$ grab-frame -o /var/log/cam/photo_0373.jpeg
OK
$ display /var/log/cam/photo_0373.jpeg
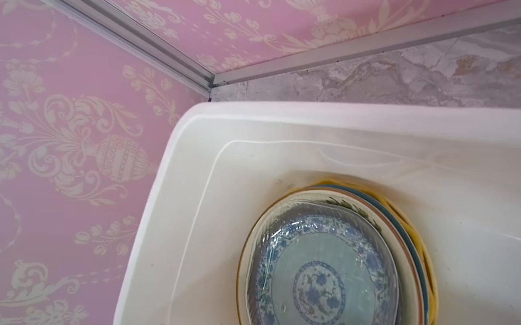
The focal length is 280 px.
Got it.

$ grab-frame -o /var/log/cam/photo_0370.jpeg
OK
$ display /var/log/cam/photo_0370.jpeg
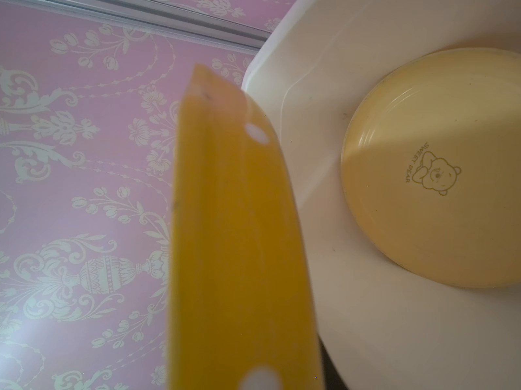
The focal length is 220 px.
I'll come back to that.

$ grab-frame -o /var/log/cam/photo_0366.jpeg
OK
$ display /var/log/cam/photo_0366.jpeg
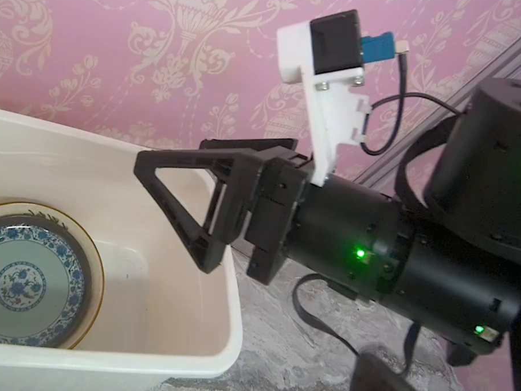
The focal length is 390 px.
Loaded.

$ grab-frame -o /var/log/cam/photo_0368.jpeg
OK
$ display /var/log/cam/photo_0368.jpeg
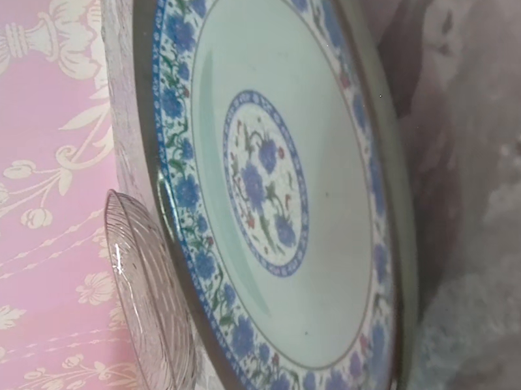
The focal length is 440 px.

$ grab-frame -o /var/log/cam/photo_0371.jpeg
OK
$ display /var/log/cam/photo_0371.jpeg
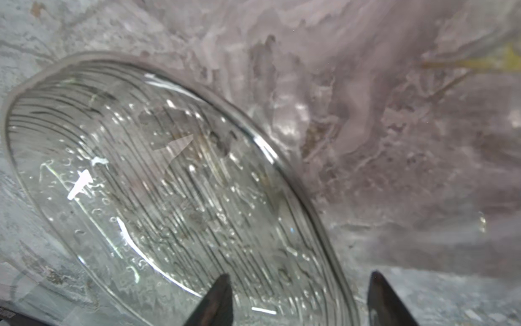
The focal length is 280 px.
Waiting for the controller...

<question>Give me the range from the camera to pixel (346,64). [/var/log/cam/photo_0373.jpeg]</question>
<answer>382 mm</answer>
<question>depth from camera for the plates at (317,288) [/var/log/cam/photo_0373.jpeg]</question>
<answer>263 mm</answer>
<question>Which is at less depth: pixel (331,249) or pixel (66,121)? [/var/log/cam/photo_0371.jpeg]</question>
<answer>pixel (331,249)</answer>
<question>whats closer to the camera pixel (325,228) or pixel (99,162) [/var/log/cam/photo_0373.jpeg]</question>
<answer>pixel (325,228)</answer>
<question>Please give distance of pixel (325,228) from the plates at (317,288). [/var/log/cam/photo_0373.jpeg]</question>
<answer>53 mm</answer>
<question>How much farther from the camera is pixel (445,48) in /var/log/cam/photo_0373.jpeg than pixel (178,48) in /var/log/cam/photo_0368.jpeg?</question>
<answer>141 mm</answer>
